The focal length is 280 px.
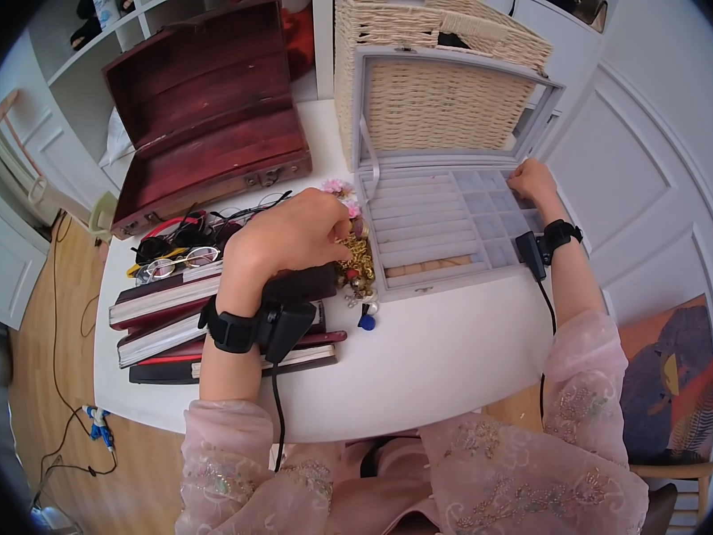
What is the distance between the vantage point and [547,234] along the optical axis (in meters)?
0.31

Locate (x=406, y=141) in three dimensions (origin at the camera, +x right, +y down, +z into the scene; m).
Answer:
(0.075, -0.193, 0.384)

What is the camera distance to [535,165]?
0.34 meters

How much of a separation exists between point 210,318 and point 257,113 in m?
0.47

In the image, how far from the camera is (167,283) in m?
0.30

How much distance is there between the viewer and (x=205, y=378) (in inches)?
8.54

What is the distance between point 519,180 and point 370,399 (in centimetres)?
37.9

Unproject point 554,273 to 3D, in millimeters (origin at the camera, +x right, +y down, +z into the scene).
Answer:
(256, 8, 288)

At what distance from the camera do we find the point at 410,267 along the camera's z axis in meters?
0.37

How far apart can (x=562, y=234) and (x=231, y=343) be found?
0.38m

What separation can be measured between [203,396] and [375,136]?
39.6cm

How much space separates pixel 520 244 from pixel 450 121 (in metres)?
0.21

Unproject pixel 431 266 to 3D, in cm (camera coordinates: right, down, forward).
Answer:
(10.5, -0.2, 37.4)

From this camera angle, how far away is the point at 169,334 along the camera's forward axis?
0.27 metres

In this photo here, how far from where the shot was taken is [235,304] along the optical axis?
187 mm

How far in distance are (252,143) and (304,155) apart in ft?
0.56

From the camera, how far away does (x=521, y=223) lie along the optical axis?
1.285 feet

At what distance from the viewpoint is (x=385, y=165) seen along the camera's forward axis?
40.4cm
